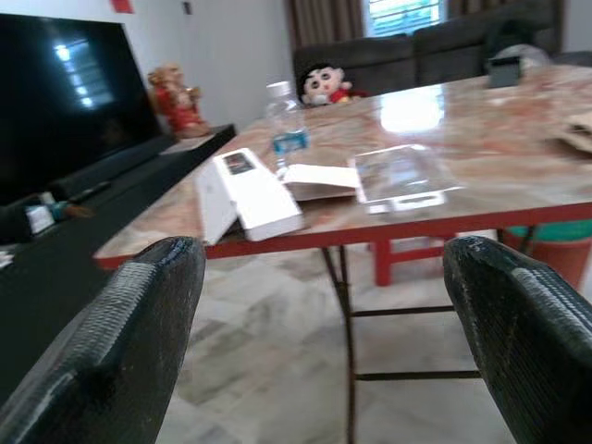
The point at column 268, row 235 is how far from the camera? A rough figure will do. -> 0.40 meters from the camera.
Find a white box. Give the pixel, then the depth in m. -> column 250, row 195, 0.45 meters
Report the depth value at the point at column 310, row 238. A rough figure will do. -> Maybe 0.41 meters.
